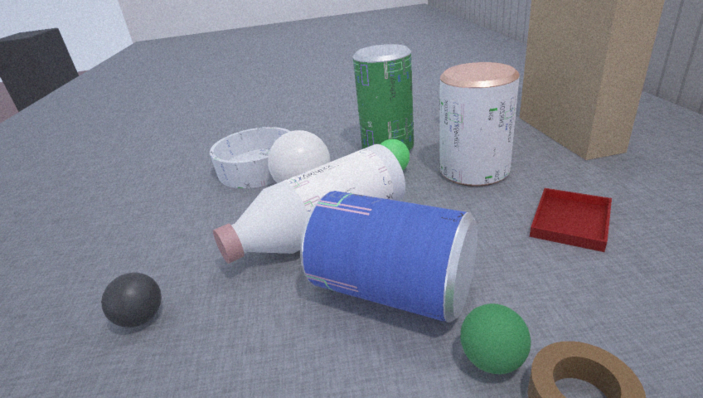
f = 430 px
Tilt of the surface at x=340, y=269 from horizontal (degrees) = 80°
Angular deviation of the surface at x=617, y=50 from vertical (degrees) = 0°
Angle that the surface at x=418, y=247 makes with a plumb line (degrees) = 51°
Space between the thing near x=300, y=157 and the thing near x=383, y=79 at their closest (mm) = 64 millimeters
